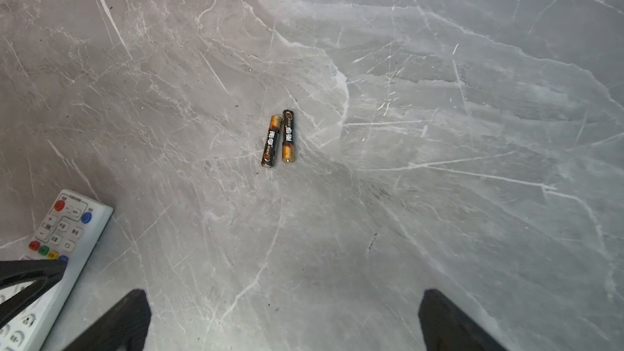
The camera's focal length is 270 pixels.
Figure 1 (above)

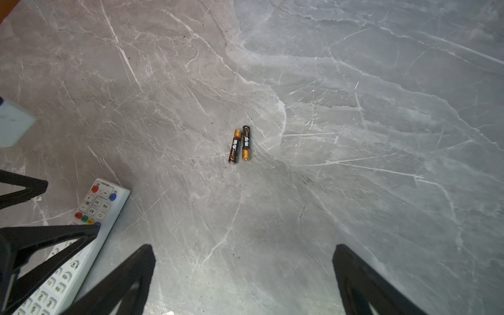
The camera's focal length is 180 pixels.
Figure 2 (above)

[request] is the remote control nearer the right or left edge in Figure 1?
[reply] left
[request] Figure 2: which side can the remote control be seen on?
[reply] left
